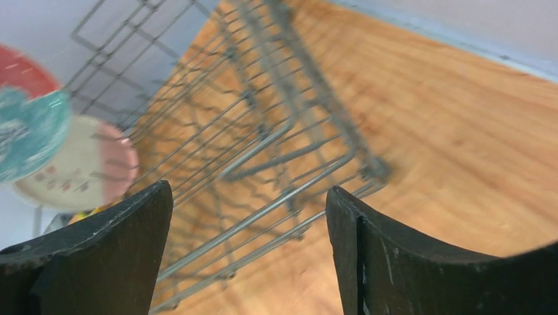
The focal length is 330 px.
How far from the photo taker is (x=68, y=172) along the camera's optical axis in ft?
1.780

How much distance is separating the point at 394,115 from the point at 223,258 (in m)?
0.315

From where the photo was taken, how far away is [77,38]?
61.0 centimetres

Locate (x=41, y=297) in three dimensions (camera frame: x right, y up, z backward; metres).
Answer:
(-0.046, -0.027, -0.062)

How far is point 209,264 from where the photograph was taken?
0.501 m

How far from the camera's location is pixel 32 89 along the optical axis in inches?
17.62

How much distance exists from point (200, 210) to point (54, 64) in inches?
16.31

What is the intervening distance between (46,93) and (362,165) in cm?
45.7

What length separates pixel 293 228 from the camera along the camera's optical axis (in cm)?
44.7

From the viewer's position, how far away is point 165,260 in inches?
21.63

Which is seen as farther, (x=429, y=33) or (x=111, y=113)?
(x=111, y=113)

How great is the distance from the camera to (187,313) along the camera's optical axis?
0.498 meters

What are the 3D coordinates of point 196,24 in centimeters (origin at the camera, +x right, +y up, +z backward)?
(-19.0, 30.8, -74.0)

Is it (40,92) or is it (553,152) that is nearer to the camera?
(553,152)

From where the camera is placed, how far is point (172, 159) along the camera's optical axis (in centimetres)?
61.8

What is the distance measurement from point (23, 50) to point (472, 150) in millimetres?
729

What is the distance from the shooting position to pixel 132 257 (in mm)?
105

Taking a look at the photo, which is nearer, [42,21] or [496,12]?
[496,12]

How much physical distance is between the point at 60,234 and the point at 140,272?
0.033 metres

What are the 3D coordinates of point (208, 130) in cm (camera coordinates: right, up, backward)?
(-12.8, 4.9, -59.0)

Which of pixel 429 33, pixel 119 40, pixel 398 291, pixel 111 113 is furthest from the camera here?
pixel 111 113

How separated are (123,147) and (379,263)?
2.097 ft

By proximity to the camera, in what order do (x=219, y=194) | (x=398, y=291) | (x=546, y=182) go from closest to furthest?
(x=398, y=291) < (x=546, y=182) < (x=219, y=194)
